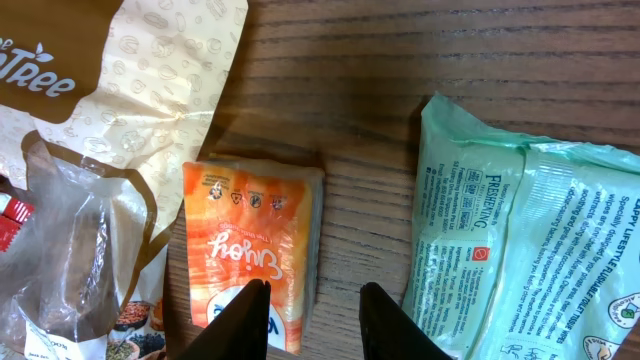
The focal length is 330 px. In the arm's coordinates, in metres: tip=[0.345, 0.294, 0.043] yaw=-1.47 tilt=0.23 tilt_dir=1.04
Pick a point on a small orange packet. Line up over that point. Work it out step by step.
Small orange packet: pixel (252, 198)
Spot straight below the gripper: (339, 226)
Gap right in the image: about -0.028 m
Gap up in the image: about 0.021 m
Image right, in the arm's axes = (cos(yaw), sin(yaw)) = (cos(-1.47), sin(-1.47)) = (0.101, -0.995)
Image up, in the arm's axes = (-sin(yaw), cos(yaw)) = (0.995, 0.101)
Move = gap right * image right + gap up * image up = -0.028 * (0.101, -0.995) + 0.021 * (0.995, 0.101) = (0.018, 0.030) m
Target = tip + move = (0.345, 0.294) + (0.018, 0.030) = (0.363, 0.324) m
Distance to move = sqrt(0.018^2 + 0.030^2) = 0.035 m
Already lined up (within 0.02 m)? 0.035 >= 0.02, so no
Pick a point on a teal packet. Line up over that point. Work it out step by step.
Teal packet: pixel (523, 290)
Spot straight below the gripper: (339, 226)
Gap right in the image: about 0.066 m
Gap up in the image: about -0.006 m
Image right, in the arm's axes = (cos(yaw), sin(yaw)) = (cos(-1.47), sin(-1.47)) = (0.101, -0.995)
Image up, in the arm's axes = (-sin(yaw), cos(yaw)) = (0.995, 0.101)
Move = gap right * image right + gap up * image up = 0.066 * (0.101, -0.995) + (-0.006) * (0.995, 0.101) = (0.001, -0.066) m
Target = tip + move = (0.345, 0.294) + (0.001, -0.066) = (0.346, 0.228) m
Distance to move = sqrt(0.001^2 + (-0.066)^2) = 0.066 m
Already lined up (within 0.02 m)? 0.066 >= 0.02, so no
